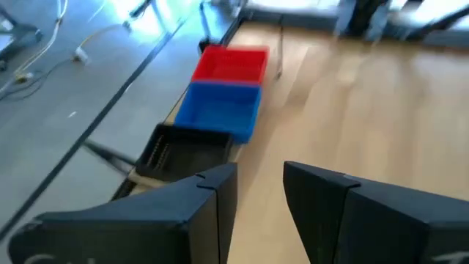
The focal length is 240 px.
**How far does the black basket at <185, 150> sit to either side of the jaws?
a) left 12.3cm
b) right 12.3cm**
a

**What is the projected distance from the fingertips to the black basket at <185, 150> along the approach direction?
a) 121.8cm
b) 67.6cm
c) 20.8cm
d) 37.5cm**
d

